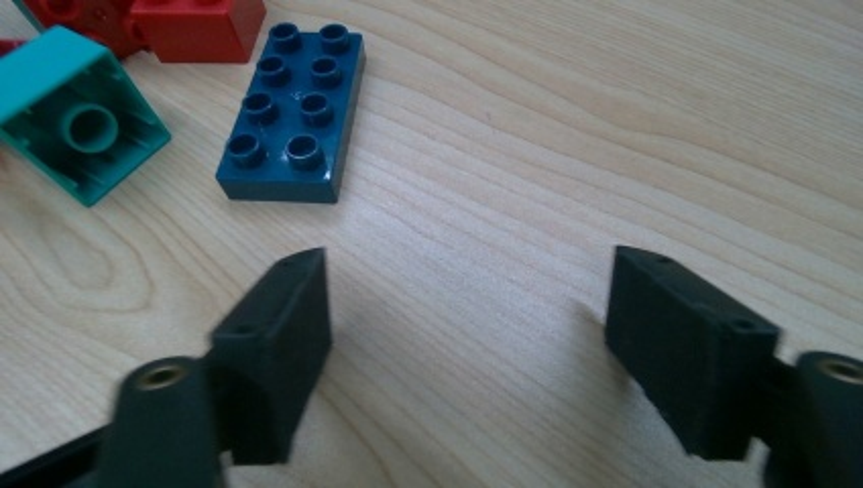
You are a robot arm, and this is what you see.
**Give me the width of the flat blue plate brick seen at 290,112, please. Answer in a sentence.**
The estimated width of the flat blue plate brick seen at 290,112 is 31 mm.

**Looking at this photo, what's the depth of the teal brick seen at 76,112? Answer in a sentence.**
From the lens, the teal brick seen at 76,112 is about 114 mm away.

